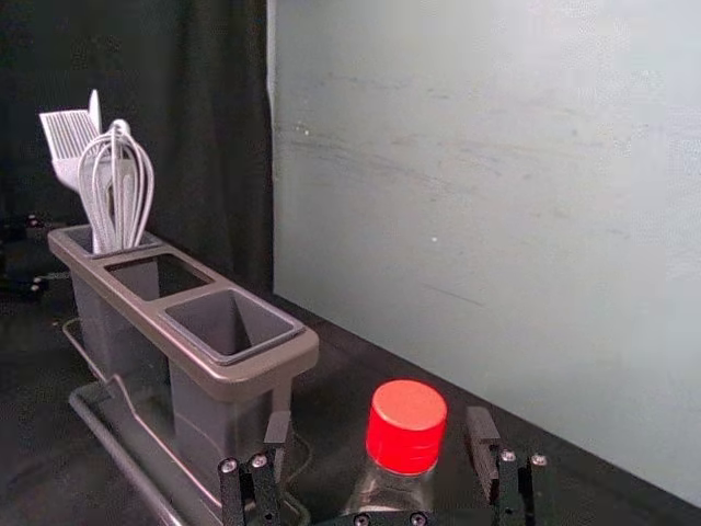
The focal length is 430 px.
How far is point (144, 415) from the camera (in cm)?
36.4
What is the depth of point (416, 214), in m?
0.776
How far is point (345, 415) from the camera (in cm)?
40.2
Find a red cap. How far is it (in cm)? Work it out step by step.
Location: (408, 411)
Edges: (399, 472), (413, 381)
Apparent size = √((413 - 399)² + (472 - 381)²) = 92 px
Actual size ≈ 3.5 cm
Depth = focal length × actual size / apparent size = 430 × 3.5 / 92 = 16.4 cm
